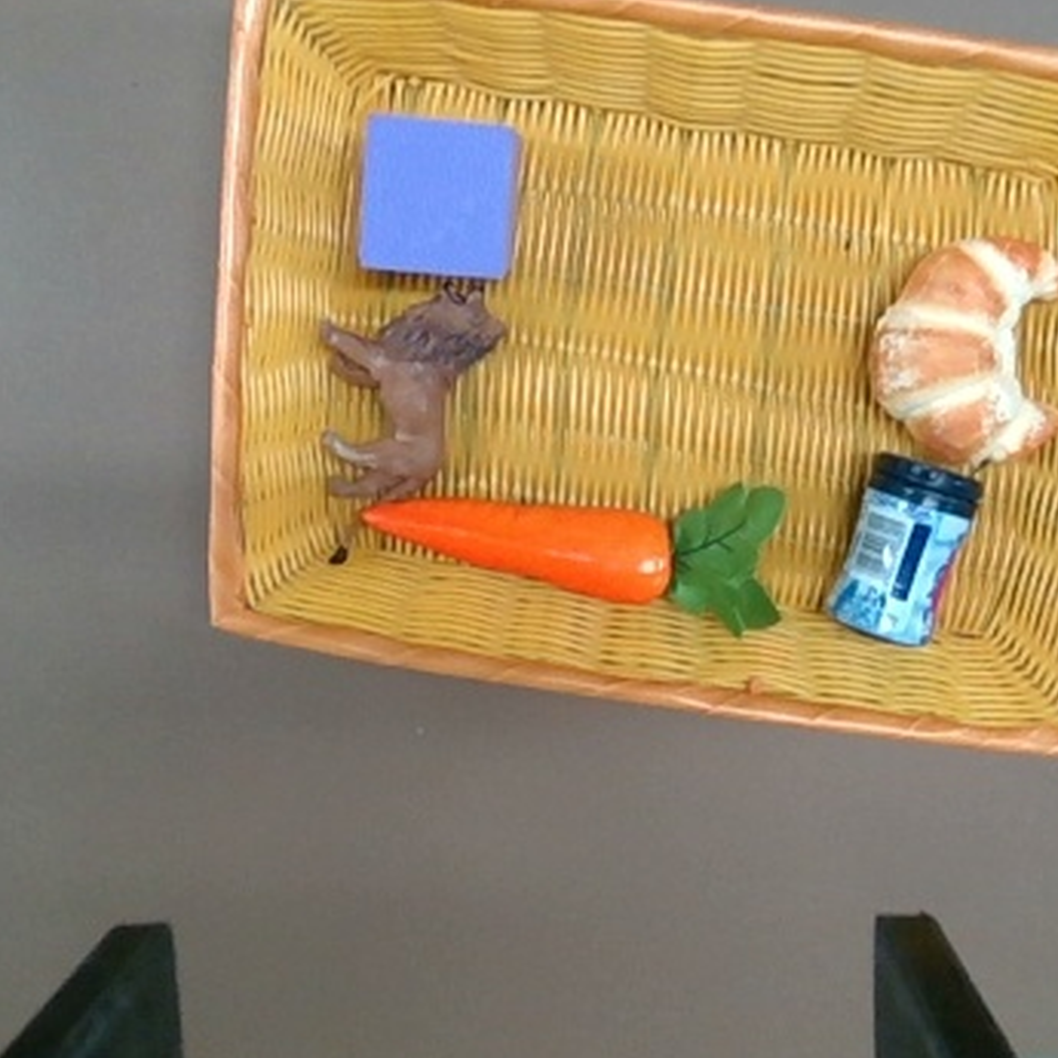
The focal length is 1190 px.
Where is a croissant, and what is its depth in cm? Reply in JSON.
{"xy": [946, 338], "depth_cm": 49.9}
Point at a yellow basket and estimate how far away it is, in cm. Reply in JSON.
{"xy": [740, 176], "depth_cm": 53.6}
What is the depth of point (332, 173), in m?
0.531
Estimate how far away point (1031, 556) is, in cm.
54.6
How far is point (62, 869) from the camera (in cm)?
59.4
